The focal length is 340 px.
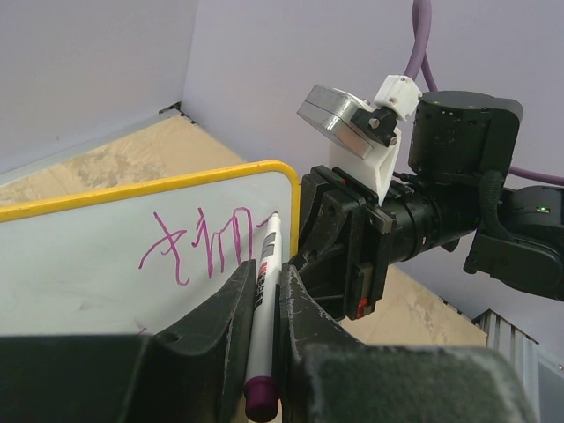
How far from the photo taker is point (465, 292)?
2.043 feet

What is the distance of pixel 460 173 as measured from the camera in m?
0.239

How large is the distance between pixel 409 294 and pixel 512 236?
1.230ft

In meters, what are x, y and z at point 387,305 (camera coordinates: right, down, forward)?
(0.158, 0.145, 0.545)

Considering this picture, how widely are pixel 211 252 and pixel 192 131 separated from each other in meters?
0.512

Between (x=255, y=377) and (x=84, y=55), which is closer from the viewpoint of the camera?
(x=255, y=377)

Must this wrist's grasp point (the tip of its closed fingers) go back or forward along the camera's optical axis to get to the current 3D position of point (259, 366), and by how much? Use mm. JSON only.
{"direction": "back", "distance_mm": 55}

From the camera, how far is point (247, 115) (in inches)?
26.40

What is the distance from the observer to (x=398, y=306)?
21.76 inches

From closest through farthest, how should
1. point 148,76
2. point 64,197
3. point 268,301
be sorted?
point 268,301 < point 64,197 < point 148,76

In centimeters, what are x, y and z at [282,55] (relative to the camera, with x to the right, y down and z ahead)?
(-0.9, -26.7, 57.7)

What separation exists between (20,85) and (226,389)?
0.514m

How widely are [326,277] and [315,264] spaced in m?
0.018

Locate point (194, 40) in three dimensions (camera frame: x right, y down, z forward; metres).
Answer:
(-0.178, -0.330, 0.647)

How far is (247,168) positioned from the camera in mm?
189

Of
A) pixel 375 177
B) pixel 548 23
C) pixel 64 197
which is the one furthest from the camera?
pixel 548 23

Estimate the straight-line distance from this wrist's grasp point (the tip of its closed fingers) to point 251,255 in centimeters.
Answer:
6.5

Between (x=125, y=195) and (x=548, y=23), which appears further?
(x=548, y=23)

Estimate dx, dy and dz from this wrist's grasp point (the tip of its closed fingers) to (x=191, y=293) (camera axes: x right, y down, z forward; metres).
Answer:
(-0.048, 0.022, 0.052)

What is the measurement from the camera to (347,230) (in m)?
0.214

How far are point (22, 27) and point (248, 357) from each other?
1.601 feet

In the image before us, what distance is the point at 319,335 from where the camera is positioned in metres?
0.077

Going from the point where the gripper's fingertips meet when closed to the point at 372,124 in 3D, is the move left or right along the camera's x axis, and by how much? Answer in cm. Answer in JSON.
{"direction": "right", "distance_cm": 5.3}

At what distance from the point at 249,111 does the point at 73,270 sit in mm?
550

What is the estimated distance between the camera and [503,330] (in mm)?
599

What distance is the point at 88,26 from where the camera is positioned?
456 mm

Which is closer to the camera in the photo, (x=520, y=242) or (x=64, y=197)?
(x=64, y=197)
